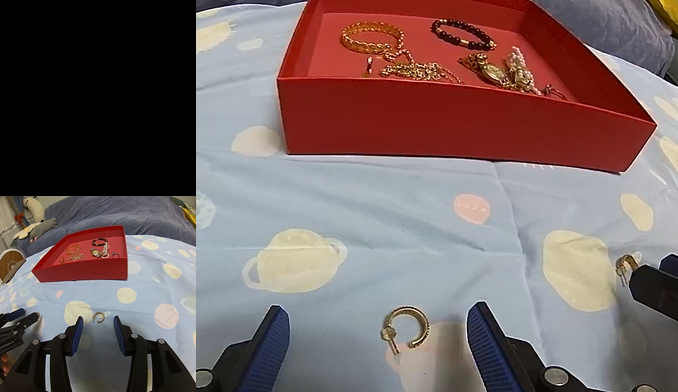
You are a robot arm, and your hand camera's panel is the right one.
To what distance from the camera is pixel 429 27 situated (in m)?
0.33

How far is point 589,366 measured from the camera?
131mm

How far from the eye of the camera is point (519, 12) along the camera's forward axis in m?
0.35

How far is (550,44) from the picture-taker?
1.041ft

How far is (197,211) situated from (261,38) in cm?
20.4

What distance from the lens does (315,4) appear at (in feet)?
0.81

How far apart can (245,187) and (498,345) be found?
13.8cm

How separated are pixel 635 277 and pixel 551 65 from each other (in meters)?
0.25

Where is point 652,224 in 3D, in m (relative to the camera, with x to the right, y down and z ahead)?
(0.161, 0.016, 0.211)

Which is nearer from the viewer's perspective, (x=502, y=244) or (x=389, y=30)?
(x=502, y=244)

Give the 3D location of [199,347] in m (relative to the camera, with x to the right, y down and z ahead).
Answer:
(-0.090, 0.057, 0.095)

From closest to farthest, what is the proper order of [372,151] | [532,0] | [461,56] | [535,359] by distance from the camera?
1. [535,359]
2. [372,151]
3. [461,56]
4. [532,0]

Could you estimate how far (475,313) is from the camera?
110 mm

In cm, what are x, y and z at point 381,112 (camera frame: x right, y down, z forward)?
(-2.6, -4.2, 16.1)

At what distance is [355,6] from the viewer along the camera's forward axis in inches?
12.52

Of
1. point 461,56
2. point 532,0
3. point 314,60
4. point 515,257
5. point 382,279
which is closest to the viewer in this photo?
point 382,279

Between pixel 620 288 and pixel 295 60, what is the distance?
8.88 inches

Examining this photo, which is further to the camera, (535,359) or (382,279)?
(382,279)

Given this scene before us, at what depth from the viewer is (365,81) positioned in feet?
0.48

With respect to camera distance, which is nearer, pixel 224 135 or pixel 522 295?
pixel 522 295

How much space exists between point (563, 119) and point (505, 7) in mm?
241

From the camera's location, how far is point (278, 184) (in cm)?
15.6

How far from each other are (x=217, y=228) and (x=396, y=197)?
0.09m
